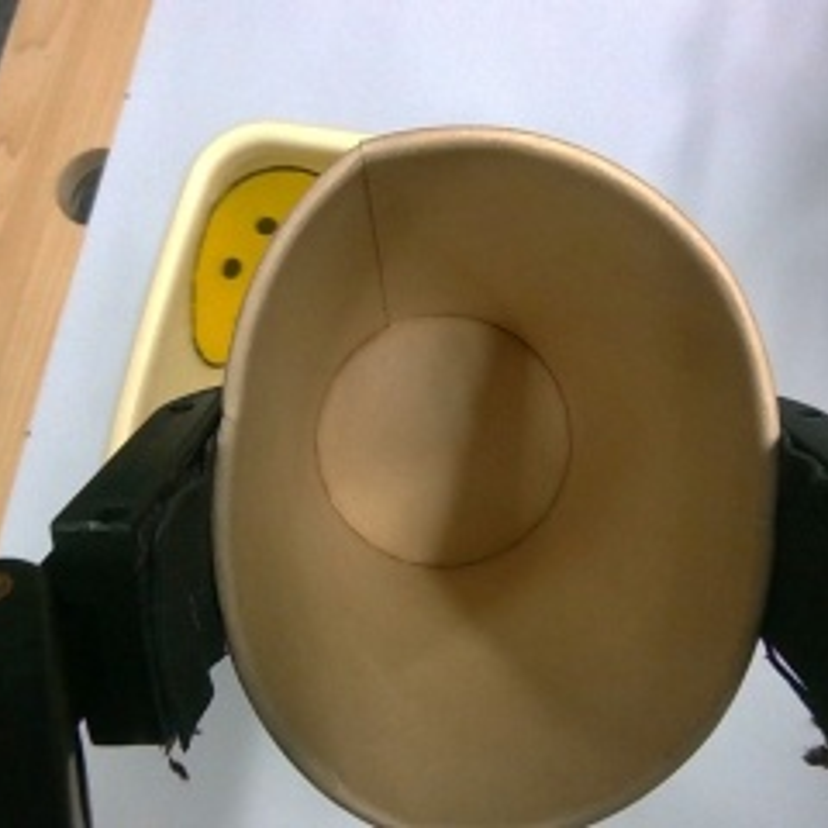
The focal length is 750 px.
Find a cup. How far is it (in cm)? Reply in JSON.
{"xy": [495, 467], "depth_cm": 15.7}
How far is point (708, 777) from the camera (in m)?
0.341
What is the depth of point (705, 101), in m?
0.404
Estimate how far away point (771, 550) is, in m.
0.082
